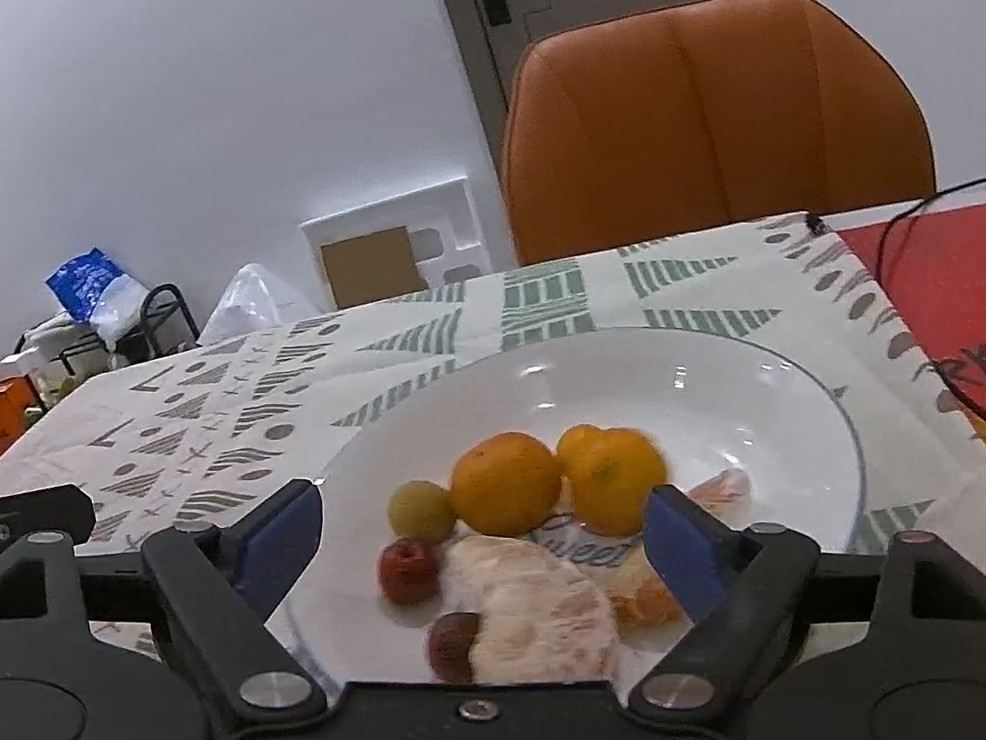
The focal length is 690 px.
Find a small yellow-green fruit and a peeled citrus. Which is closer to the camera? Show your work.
Small yellow-green fruit: at (420, 509), depth ~ 26.2 cm
Peeled citrus: at (533, 619), depth ~ 19.2 cm
Depths: 19.2 < 26.2
Answer: peeled citrus
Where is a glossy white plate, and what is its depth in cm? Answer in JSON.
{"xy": [754, 385], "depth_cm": 25.5}
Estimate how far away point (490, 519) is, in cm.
24.8
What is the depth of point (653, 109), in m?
0.695
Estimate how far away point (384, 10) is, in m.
1.526
